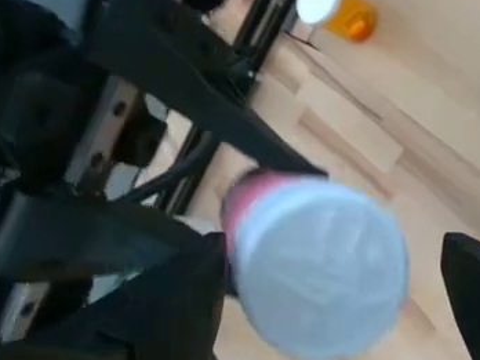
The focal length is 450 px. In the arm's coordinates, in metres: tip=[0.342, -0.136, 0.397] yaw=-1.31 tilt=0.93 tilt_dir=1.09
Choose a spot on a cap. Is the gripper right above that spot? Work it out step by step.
Cap: pixel (317, 265)
Going straight down, the gripper lands at: (339, 248)
Gap right in the image ≈ 0.006 m, after correcting for the viewing angle (in raw pixels, the point is left of the landing spot)
Gap up in the image ≈ -0.004 m
Image right, in the arm's axes = (cos(yaw), sin(yaw)) = (cos(-1.31), sin(-1.31)) = (0.258, -0.966)
Image up, in the arm's axes = (-sin(yaw), cos(yaw)) = (0.966, 0.258)
Move = gap right × image right + gap up × image up = 0.006 × (0.258, -0.966) + (-0.004) × (0.966, 0.258) = (-0.002, -0.007) m
Target = tip + move = (0.342, -0.136) + (-0.002, -0.007) = (0.340, -0.143) m
Length of the move = √((-0.002)² + (-0.007)²) = 0.007 m
Lined up (within 0.02 m)? 0.007 < 0.02, so yes
